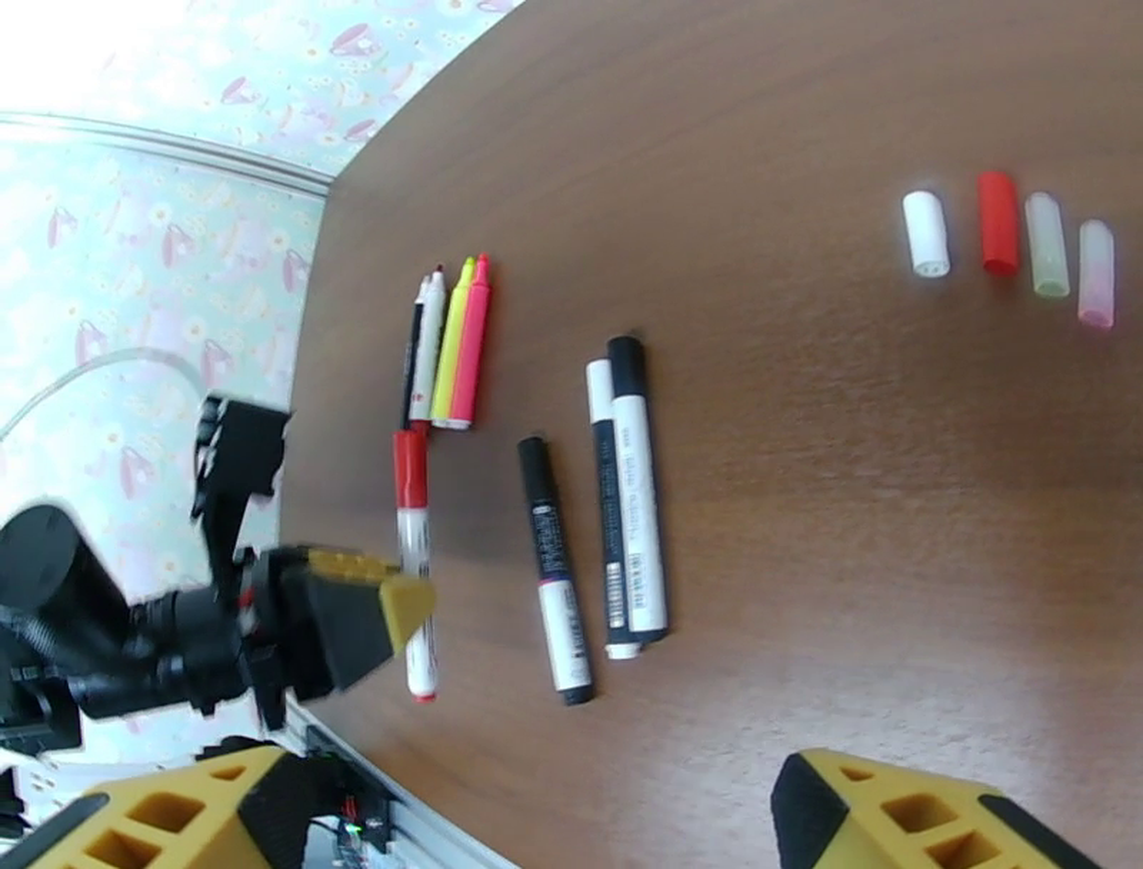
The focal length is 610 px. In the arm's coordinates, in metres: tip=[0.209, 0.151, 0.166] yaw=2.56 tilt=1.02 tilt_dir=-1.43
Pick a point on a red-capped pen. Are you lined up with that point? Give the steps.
Red-capped pen: pixel (415, 550)
Going straight down, the gripper lands at: (870, 667)
Offset right in the image ≈ -0.182 m
Offset up in the image ≈ 0.054 m
Image right, in the arm's axes = (cos(yaw), sin(yaw)) = (cos(2.56), sin(2.56)) = (-0.836, 0.549)
Image up, in the arm's axes = (-sin(yaw), cos(yaw)) = (-0.549, -0.836)
Move = offset right · image right + offset up · image up = -0.182 · (-0.836, 0.549) + 0.054 · (-0.549, -0.836) = (0.123, -0.145) m
Target = tip + move = (0.209, 0.151) + (0.123, -0.145) = (0.332, 0.006) m
Length of the move = √(0.123² + (-0.145)²) = 0.190 m
Lined up (within 0.02 m)? 0.190 ≥ 0.02, so no
